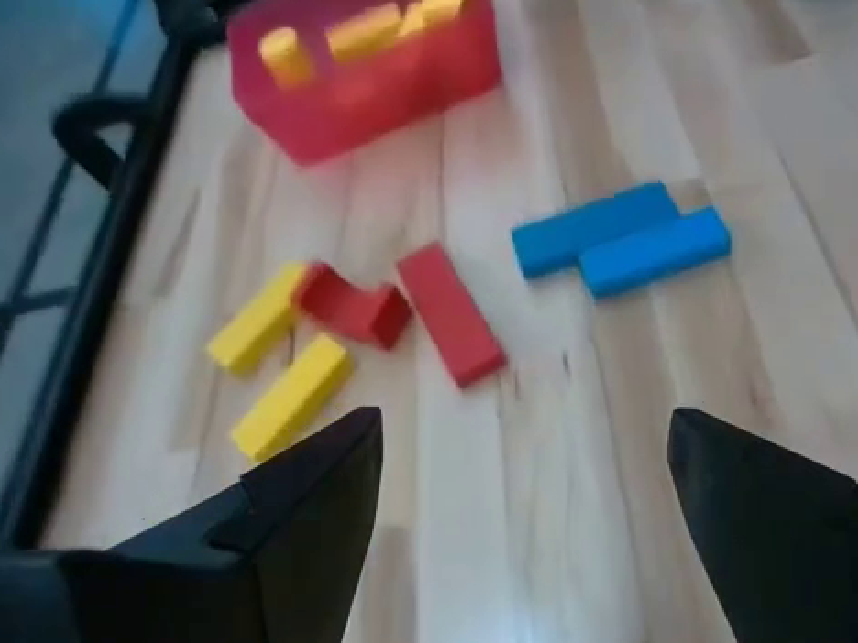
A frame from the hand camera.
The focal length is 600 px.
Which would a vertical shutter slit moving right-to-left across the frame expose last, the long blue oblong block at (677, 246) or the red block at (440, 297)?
the red block
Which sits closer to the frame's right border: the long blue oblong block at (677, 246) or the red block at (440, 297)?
the long blue oblong block
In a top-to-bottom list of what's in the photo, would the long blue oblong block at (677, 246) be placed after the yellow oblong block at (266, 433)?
no
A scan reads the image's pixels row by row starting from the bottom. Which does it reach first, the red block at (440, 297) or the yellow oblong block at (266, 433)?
the yellow oblong block
